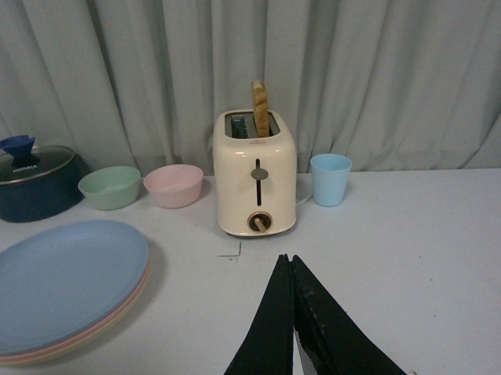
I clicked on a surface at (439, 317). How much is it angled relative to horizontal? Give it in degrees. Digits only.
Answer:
0
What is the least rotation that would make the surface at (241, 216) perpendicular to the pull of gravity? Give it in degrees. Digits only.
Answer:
87
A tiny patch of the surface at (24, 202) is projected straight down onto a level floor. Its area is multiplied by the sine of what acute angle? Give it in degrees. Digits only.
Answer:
6
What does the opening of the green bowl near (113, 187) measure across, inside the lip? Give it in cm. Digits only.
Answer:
11.2
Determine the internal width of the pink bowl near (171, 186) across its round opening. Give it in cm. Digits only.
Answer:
11.3
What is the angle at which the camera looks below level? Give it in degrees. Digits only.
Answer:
30
